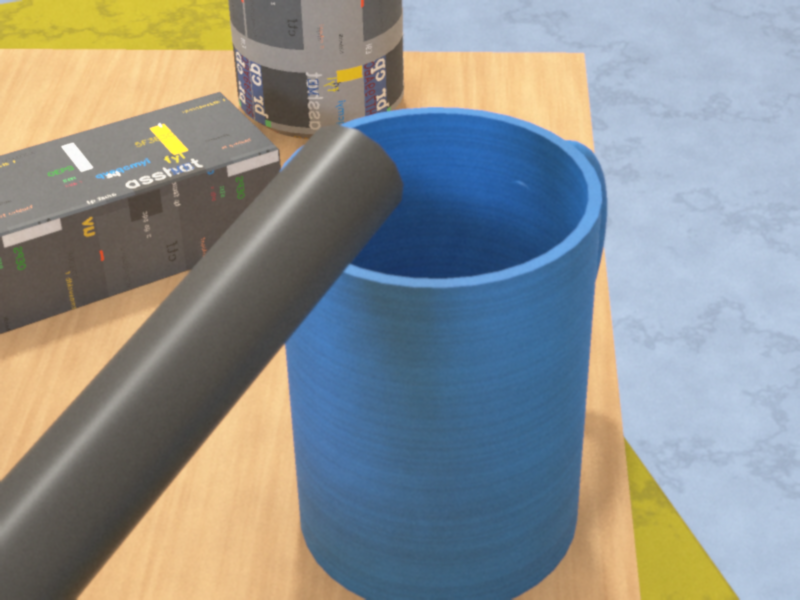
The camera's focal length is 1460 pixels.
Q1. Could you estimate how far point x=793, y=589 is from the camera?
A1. around 1352 mm

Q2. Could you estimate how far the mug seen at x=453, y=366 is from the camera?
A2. around 320 mm

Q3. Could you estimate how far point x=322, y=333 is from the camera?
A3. around 328 mm

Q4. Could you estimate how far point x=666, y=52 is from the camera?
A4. around 2196 mm

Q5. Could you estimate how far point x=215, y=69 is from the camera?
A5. around 604 mm

